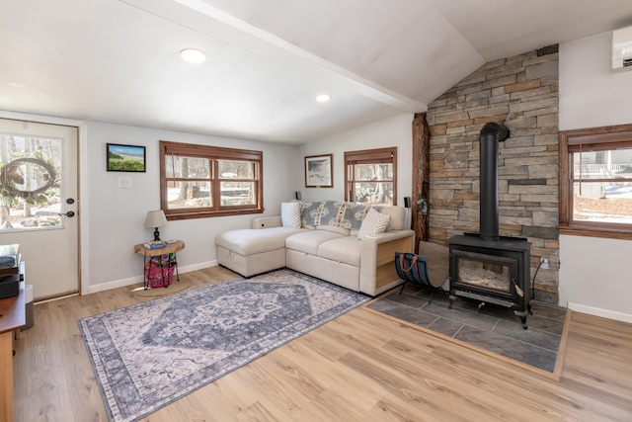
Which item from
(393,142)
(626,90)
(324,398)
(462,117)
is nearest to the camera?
(324,398)

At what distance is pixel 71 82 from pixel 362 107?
116 inches

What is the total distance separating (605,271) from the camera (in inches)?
109

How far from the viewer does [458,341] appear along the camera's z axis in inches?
95.2

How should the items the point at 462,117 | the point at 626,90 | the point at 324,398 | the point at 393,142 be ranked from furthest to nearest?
1. the point at 393,142
2. the point at 462,117
3. the point at 626,90
4. the point at 324,398

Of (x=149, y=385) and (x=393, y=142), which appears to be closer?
(x=149, y=385)

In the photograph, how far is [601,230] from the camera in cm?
278

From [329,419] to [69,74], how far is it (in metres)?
3.10

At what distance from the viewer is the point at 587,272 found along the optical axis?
9.42ft

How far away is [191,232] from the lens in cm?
442

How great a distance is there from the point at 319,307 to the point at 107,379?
1812 mm

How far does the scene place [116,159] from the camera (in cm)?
369

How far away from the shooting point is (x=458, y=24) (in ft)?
8.23

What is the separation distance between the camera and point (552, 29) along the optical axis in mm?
2627

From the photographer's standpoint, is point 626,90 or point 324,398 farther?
point 626,90

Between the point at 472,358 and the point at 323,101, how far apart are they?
2.90 metres

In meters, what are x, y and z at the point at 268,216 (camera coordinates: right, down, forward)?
(-0.87, 0.11, 5.43)

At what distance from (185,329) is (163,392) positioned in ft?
2.75

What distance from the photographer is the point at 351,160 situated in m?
4.78

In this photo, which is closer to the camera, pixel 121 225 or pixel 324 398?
pixel 324 398

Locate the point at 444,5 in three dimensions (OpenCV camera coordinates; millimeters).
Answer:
(965, -1538, 2232)

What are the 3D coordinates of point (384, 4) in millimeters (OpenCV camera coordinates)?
(469, -1411, 2039)

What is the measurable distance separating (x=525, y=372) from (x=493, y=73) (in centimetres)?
295
